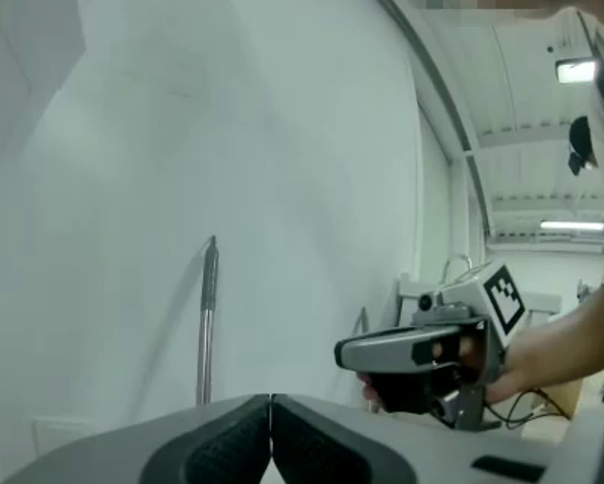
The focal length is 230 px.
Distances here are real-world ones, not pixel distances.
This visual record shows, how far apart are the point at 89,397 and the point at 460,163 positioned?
3.70 m

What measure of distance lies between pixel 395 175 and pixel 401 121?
0.36 m

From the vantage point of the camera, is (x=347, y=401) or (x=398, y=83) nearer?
(x=347, y=401)

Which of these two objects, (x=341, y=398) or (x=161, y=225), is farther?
(x=341, y=398)

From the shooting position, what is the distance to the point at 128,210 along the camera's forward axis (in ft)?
0.85

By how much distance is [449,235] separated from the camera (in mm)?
2390

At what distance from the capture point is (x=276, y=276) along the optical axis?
41.9 centimetres

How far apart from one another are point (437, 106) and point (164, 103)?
8.729ft

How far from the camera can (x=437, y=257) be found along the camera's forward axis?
1933mm

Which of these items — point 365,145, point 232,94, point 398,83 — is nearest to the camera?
point 232,94

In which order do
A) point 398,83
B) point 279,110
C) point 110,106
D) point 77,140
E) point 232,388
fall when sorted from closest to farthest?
1. point 77,140
2. point 110,106
3. point 232,388
4. point 279,110
5. point 398,83

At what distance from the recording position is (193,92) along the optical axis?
34.0 cm

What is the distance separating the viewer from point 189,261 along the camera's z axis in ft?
1.02

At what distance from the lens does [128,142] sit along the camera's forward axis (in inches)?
10.38

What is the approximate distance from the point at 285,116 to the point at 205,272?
0.38 meters

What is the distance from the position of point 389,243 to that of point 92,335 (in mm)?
795

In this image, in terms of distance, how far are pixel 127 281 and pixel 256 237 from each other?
223 millimetres

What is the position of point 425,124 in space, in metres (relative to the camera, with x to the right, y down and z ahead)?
(1.250, -1.197, 2.120)

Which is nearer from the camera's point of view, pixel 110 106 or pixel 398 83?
pixel 110 106

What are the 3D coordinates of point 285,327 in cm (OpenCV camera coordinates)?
(-3.0, 16.8, 42.1)

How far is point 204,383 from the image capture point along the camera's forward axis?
297 millimetres

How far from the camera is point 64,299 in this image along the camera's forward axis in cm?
18.5

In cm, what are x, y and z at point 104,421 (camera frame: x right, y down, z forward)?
(-27.3, 24.6, 18.3)
